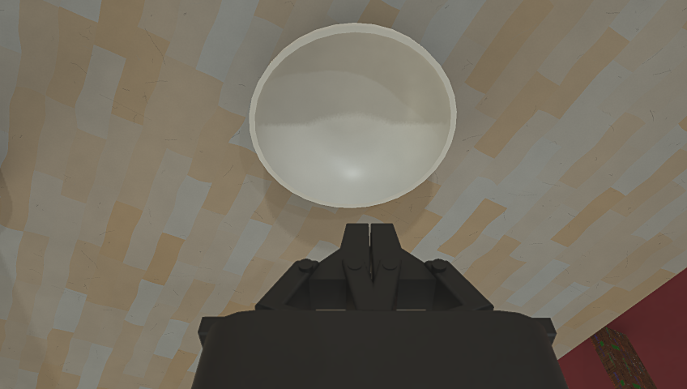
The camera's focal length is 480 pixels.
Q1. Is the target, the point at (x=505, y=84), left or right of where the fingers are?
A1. right

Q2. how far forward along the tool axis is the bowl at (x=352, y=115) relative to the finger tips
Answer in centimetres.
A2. approximately 12.9 cm

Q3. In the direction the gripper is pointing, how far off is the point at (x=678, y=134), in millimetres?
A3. approximately 143 mm

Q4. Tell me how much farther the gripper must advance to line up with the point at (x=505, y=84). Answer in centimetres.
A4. approximately 13.7 cm

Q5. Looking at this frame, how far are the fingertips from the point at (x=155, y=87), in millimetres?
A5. approximately 174 mm

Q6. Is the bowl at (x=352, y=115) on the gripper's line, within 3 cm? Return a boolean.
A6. true

